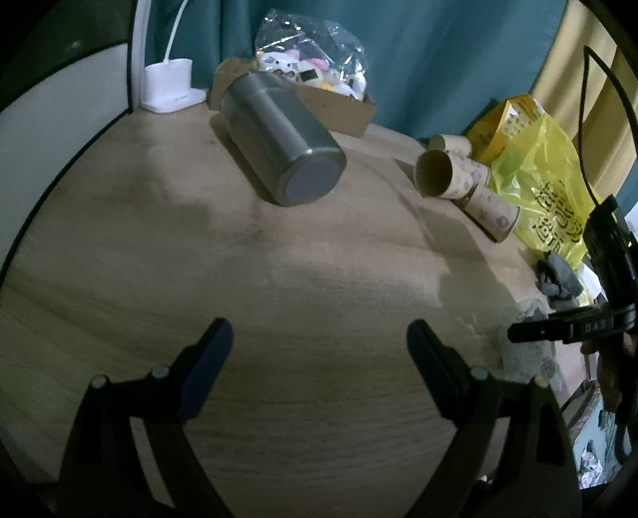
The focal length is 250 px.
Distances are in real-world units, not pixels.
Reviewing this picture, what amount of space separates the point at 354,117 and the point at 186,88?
0.949ft

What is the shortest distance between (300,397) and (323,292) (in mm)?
78

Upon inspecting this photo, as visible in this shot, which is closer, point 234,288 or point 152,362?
point 152,362

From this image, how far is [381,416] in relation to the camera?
133 millimetres

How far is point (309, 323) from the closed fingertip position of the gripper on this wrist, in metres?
0.032

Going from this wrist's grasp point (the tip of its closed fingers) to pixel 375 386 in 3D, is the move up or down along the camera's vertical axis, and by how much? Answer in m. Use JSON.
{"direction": "down", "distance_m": 0.051}

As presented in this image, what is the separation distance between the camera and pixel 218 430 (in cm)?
10.3

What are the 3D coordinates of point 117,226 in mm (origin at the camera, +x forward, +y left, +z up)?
(153, 167, 26)

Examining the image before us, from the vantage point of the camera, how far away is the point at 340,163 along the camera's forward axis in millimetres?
193

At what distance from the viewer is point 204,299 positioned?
148mm

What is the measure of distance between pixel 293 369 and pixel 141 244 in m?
0.145

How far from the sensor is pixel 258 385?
127 mm

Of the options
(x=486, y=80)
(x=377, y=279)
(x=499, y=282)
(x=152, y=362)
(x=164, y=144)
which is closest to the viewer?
(x=152, y=362)

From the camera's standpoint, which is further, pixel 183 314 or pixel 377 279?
pixel 377 279

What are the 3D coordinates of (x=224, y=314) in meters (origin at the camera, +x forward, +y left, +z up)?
(0.146, 0.059, -0.036)

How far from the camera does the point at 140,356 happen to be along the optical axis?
4.36 inches

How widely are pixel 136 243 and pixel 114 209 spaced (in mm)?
53

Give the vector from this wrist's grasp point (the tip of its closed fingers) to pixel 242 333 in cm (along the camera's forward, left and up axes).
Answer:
(1.3, 4.6, -1.2)

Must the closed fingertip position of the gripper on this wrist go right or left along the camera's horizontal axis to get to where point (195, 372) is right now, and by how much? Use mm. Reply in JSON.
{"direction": "left", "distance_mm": 42}

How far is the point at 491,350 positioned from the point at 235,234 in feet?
0.876

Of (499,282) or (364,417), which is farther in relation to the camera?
(499,282)

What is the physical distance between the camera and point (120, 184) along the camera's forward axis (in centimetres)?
17.8

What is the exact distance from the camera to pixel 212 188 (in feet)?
0.681

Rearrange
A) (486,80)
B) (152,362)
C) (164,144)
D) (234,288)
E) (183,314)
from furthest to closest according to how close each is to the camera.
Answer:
1. (486,80)
2. (164,144)
3. (234,288)
4. (183,314)
5. (152,362)

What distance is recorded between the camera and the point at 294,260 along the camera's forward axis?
187mm

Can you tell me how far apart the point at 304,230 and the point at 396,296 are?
0.314 ft

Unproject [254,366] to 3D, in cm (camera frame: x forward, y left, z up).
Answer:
(13.3, 3.7, -6.5)
